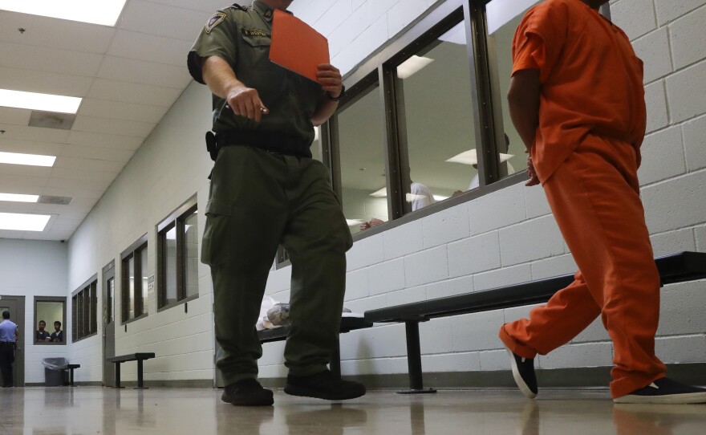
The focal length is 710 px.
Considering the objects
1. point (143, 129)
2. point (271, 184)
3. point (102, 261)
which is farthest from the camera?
point (102, 261)

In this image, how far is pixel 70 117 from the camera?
849cm

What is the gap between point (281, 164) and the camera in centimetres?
229

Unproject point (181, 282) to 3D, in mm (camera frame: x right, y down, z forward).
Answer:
(-1939, 731, 8055)

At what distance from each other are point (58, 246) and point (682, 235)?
50.0 feet

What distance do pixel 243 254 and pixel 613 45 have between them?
125cm

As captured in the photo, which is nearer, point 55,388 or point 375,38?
point 375,38

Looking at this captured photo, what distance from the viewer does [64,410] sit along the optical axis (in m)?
2.69

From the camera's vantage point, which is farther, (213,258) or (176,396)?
(176,396)

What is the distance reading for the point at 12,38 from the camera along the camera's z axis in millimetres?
6453

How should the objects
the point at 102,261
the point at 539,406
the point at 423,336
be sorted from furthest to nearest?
1. the point at 102,261
2. the point at 423,336
3. the point at 539,406

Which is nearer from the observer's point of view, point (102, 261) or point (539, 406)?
point (539, 406)

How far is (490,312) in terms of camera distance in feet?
11.3

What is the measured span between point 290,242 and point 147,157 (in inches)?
302

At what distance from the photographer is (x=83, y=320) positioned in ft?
46.6

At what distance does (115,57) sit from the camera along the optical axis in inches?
276

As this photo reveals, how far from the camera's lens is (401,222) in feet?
13.7

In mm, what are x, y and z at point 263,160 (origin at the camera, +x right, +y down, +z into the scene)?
(-285, -183, 2268)

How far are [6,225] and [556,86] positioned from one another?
1396cm

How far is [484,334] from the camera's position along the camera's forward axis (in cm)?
346

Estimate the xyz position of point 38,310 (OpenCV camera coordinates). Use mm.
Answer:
(-6893, 2034, 15617)

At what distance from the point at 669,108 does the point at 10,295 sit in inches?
593

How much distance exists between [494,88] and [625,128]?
1.82m
